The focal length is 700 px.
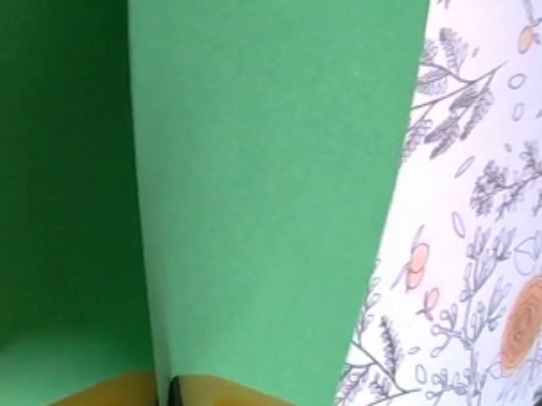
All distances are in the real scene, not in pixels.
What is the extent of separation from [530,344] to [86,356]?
23.5 cm

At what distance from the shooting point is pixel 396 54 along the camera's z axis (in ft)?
0.527

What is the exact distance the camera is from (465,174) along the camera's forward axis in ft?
0.694

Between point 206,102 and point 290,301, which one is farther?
point 290,301

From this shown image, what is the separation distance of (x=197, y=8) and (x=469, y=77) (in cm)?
10.5

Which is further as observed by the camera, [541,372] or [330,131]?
[541,372]

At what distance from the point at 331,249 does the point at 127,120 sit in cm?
6.9

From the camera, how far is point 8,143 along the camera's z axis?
9.2 cm

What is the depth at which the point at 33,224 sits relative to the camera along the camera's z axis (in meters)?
0.098

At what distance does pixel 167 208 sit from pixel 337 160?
4.7 centimetres

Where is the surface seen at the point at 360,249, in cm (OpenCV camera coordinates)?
(2.0, 1.1, 17.1)

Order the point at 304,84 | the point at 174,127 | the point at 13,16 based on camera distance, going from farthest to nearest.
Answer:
the point at 304,84, the point at 174,127, the point at 13,16

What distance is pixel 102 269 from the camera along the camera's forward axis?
110 mm

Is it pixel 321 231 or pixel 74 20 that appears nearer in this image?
pixel 74 20

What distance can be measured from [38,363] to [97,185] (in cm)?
2.9

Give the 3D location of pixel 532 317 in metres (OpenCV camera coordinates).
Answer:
(0.101, 0.044, 0.296)

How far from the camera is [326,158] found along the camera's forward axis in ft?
0.498

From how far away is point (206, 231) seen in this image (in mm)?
130

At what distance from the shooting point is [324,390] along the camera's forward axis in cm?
17.4

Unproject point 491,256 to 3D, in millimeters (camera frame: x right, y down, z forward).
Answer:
(71, 17, 244)

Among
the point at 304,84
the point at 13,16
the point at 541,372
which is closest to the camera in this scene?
the point at 13,16

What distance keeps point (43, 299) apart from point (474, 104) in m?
0.141

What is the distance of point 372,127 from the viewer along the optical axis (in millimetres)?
161
